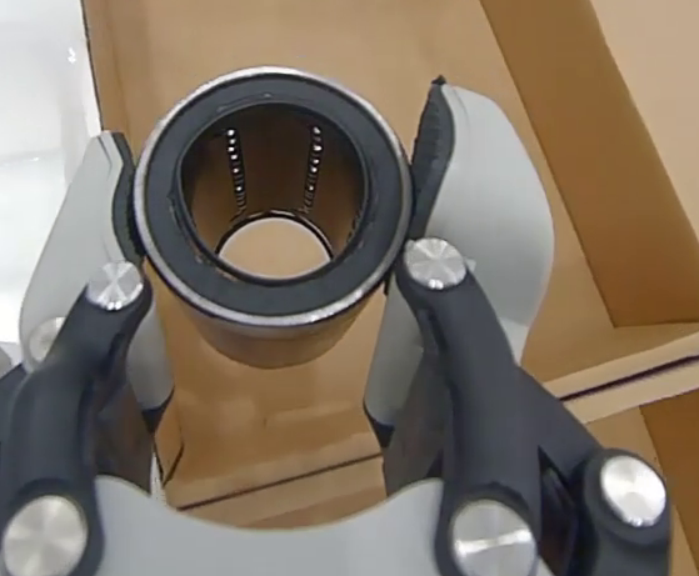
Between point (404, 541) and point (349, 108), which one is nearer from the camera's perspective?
point (404, 541)

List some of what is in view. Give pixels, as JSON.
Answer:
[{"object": "black-and-silver cylindrical bearing", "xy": [270, 196]}]

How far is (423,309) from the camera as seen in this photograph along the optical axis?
0.090 meters

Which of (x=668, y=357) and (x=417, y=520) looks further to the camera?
(x=668, y=357)

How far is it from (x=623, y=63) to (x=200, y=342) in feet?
0.704

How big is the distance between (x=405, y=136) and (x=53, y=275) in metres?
0.220

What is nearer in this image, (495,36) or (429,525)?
(429,525)

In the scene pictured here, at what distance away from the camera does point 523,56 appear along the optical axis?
0.292 metres

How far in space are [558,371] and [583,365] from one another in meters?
0.010

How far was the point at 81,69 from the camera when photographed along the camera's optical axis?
0.272 meters

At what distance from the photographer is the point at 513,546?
0.066m

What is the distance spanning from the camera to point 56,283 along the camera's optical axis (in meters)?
0.095

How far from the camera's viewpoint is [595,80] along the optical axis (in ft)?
0.833

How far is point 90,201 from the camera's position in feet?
0.338

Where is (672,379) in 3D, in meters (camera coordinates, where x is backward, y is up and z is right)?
(-0.226, -0.031, 0.111)

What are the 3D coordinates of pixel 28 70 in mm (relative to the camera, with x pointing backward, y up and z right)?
(-265, 102, -159)

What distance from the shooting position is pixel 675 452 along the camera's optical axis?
0.280 metres

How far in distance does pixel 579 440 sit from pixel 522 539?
2.4cm
